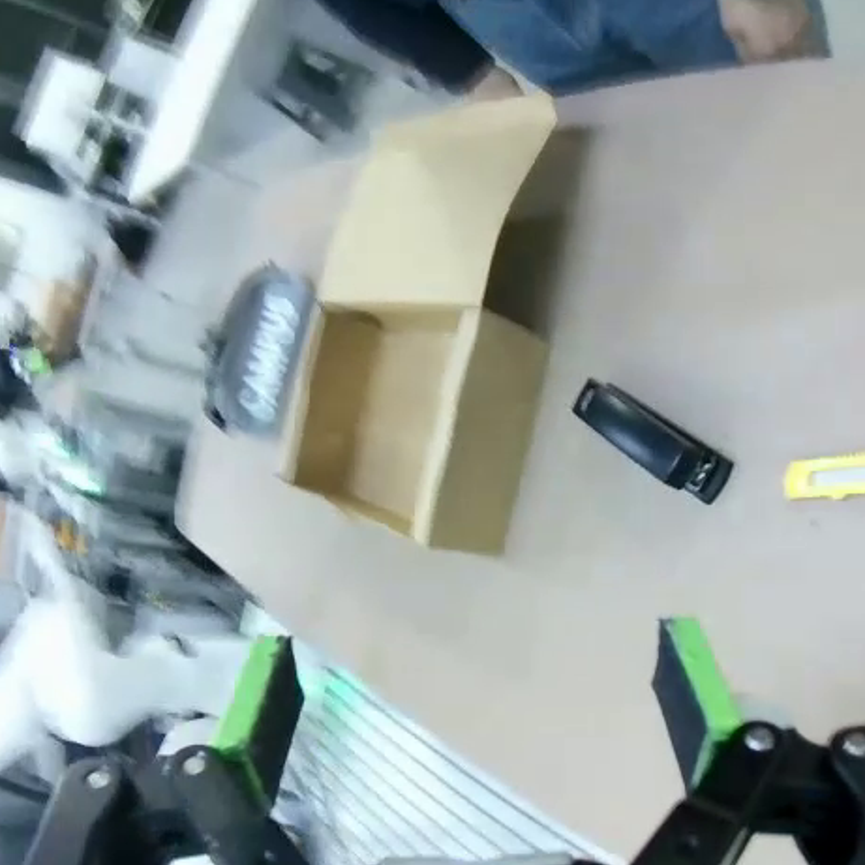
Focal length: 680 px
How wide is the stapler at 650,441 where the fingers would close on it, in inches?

Probably around 1.3 in.

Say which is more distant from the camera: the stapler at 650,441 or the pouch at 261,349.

The pouch is the farther one.

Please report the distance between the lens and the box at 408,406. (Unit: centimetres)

Estimated at 67.2 cm.

